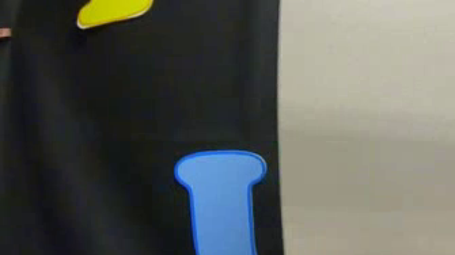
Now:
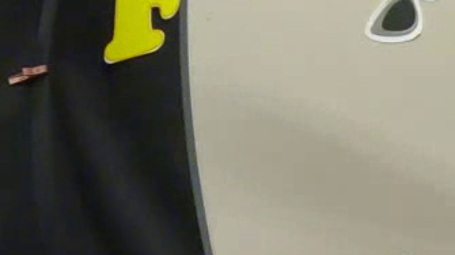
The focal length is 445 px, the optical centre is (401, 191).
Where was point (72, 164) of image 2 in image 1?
[25, 149]
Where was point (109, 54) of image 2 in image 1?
[83, 18]
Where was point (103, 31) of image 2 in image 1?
out of view
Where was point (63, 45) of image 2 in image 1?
[34, 6]
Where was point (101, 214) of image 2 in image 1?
[53, 214]
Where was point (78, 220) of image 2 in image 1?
[26, 219]
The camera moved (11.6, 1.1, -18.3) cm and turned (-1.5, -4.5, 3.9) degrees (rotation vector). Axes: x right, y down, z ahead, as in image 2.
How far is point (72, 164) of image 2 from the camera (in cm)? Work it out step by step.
Same point in image 1: (25, 149)
Lens distortion: too large to triangulate
Depth ≈ 87.9 cm
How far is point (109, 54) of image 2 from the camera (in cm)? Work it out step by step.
Same point in image 1: (83, 18)
Lens distortion: too large to triangulate
Depth ≈ 86.0 cm
